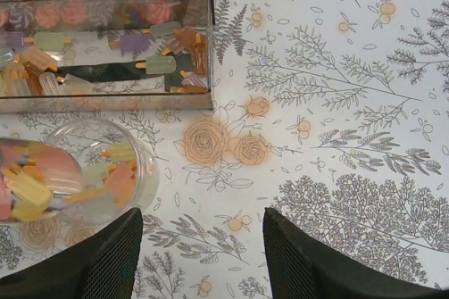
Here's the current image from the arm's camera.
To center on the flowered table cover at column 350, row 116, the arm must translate right.
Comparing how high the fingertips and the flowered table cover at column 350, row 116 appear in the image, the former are lower.
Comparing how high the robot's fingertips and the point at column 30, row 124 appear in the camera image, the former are lower.
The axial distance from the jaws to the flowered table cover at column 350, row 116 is 154 mm.
